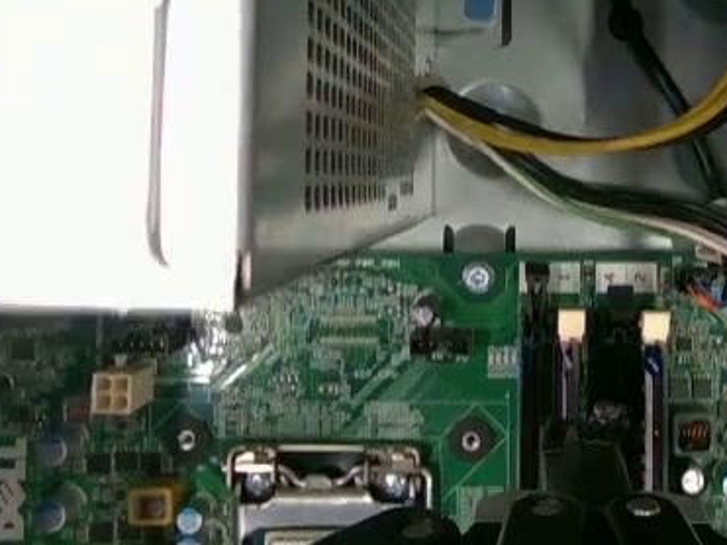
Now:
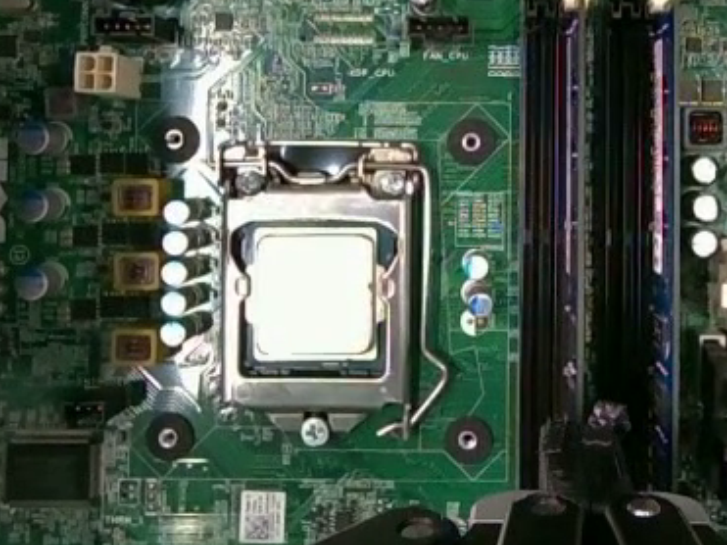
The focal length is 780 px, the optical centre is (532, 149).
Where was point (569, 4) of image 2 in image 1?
[563, 336]
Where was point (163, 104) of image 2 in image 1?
[176, 404]
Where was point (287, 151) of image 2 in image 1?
[295, 457]
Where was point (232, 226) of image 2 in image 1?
[242, 531]
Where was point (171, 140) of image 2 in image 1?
[184, 440]
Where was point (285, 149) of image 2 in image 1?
[293, 455]
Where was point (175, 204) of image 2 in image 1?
[188, 514]
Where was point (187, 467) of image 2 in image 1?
out of view
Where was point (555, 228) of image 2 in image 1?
hidden
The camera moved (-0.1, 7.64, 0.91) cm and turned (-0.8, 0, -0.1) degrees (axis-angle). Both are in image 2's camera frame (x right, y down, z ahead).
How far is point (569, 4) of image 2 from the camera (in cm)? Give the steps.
In image 1: (563, 336)
Lens distortion: small
Corrected for the turn = (563, 336) rotated by (0.8, 0, 0.1) degrees = (563, 325)
Disparity in y = 325 - 4 = 321 px
Pixels from centre = 325 - 149 = 176 px
Depth = (focal length * move down - pixels from centre * move ahead) / disparity = (780 * 7.64 - 176 * 0.91) / 321 = (5959.2 - 160.16) / 321 = 5799.04 / 321 = 18.1 cm
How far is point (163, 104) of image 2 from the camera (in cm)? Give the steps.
In image 1: (176, 404)
Lens distortion: small
Corrected for the turn = (176, 404) rotated by (0.8, 0, 0.1) degrees = (177, 391)
Disparity in y = 391 - 104 = 287 px
Pixels from centre = 391 - 149 = 242 px
Depth = (focal length * move down - pixels from centre * move ahead) / disparity = (780 * 7.64 - 242 * 0.91) / 287 = (5959.2 - 220.22) / 287 = 5738.98 / 287 = 20.0 cm
